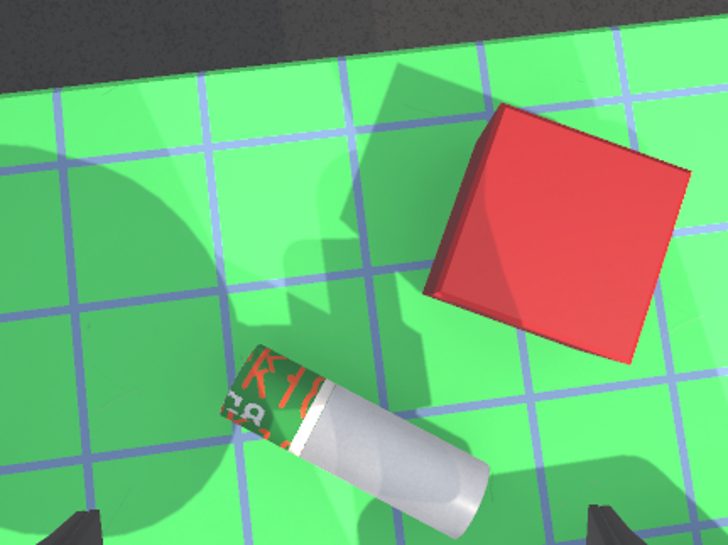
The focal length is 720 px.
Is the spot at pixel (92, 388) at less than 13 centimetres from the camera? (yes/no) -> no
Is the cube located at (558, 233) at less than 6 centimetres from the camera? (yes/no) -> no
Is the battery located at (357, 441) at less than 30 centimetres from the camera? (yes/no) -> yes
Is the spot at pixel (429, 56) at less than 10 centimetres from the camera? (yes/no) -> no
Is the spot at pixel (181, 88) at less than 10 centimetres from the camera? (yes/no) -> no
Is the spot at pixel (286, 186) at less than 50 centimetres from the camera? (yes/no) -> yes
